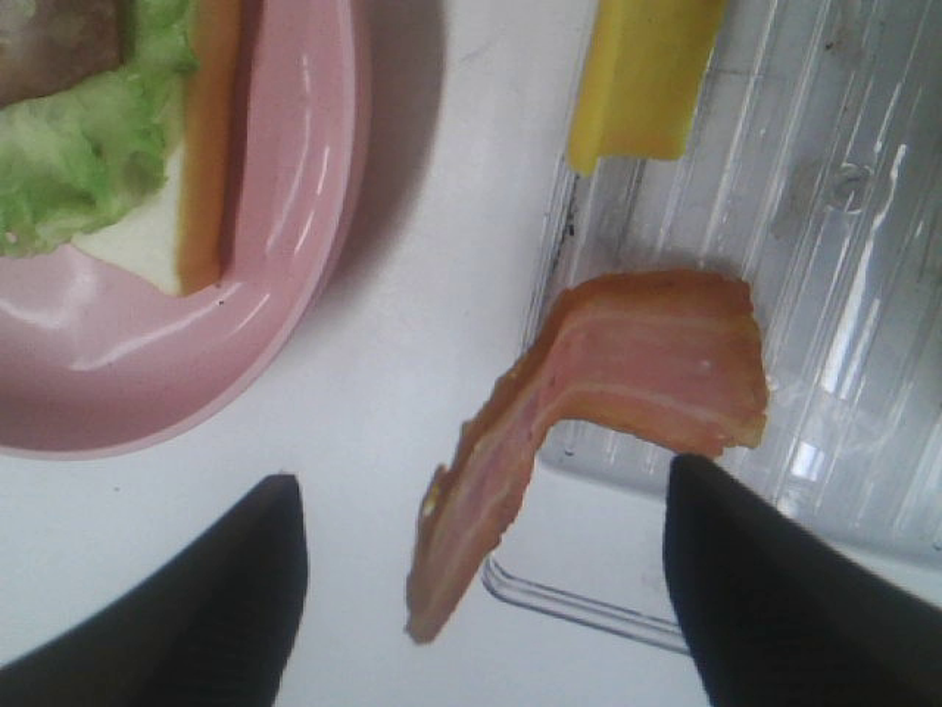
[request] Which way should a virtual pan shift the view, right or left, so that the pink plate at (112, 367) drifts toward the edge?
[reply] right
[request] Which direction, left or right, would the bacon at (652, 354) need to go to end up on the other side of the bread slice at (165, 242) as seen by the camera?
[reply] left
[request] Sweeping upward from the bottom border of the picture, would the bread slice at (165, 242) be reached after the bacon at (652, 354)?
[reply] yes
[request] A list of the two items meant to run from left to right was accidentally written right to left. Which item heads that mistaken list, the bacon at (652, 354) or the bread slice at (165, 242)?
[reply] the bacon
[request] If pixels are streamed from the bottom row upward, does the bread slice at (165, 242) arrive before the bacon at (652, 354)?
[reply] no
